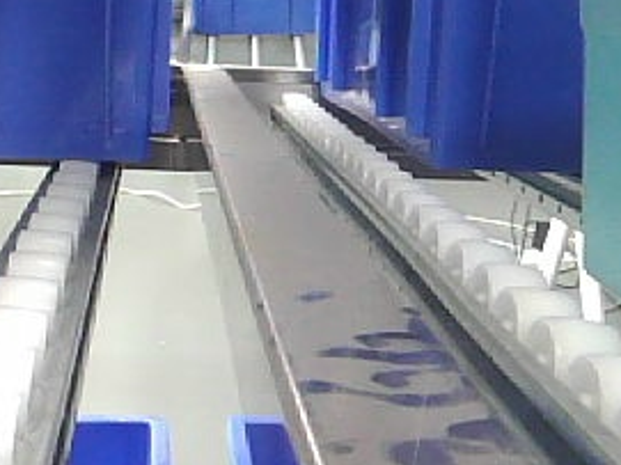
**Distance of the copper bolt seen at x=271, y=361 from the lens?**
I can't spot any copper bolt.

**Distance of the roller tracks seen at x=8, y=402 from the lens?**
It's about 30.8 cm away.

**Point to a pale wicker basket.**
The camera can't see the pale wicker basket from here.

